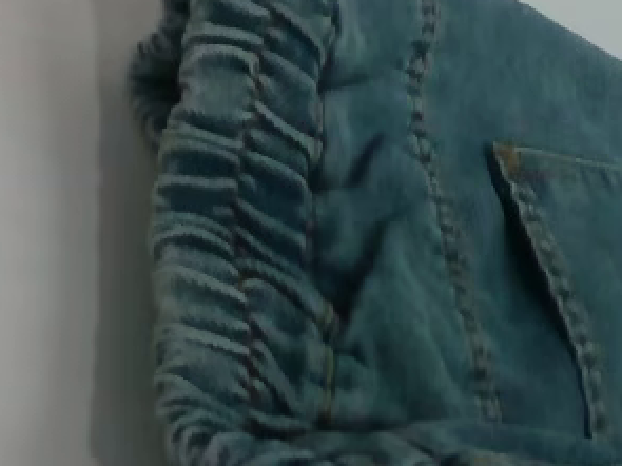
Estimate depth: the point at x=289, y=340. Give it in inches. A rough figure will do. About 9 in
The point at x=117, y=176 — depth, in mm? About 246 mm
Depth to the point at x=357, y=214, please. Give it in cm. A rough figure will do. About 27 cm
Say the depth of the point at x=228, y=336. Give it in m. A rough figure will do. About 0.22 m
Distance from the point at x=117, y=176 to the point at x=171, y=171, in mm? About 21 mm
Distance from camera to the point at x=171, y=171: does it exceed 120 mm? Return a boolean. True
